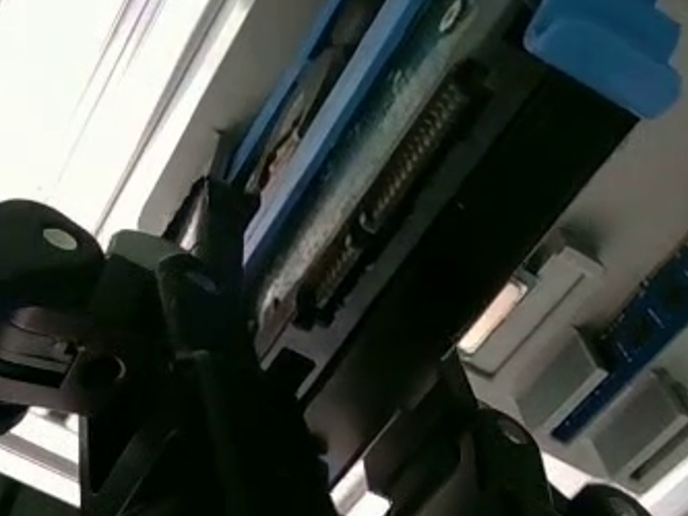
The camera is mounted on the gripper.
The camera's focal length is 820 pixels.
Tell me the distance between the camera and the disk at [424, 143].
10.7 cm
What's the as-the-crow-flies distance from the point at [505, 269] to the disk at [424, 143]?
2.0 cm
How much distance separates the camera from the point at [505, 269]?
11.2 cm
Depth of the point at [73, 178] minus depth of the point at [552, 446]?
-4.6 cm
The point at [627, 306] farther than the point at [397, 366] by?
16.9 cm
